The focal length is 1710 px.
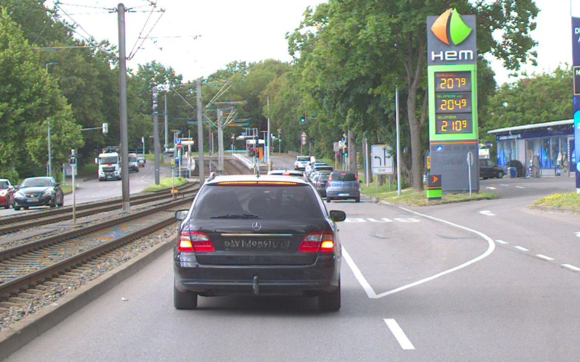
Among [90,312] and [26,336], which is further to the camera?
[90,312]

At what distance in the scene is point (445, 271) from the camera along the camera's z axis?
25.4 meters

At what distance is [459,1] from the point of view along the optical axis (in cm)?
7475

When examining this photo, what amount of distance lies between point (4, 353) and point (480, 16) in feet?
198

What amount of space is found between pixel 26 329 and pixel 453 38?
58753 mm

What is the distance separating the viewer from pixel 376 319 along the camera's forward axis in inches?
688

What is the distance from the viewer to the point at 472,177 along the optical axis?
236 feet

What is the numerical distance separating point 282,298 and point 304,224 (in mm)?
811

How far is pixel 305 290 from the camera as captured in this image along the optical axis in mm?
16826

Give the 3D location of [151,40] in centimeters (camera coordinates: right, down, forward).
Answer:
(-492, -496, 6047)

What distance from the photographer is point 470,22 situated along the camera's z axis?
71.7 metres

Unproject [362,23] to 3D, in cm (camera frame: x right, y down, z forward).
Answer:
(313, -678, 7374)

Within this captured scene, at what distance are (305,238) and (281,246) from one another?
25cm

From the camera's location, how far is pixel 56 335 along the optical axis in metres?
15.5

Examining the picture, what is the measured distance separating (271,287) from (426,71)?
199ft

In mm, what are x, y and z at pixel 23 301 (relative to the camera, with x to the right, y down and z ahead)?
(-2944, 1316, 18831)

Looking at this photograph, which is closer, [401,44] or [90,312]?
[90,312]

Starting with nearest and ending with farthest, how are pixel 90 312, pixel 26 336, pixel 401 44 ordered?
pixel 26 336, pixel 90 312, pixel 401 44

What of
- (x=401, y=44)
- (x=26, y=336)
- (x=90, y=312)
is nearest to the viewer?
(x=26, y=336)

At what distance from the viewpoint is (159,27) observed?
198 feet

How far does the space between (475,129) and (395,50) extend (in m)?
5.39

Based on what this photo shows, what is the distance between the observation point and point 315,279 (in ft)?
55.4
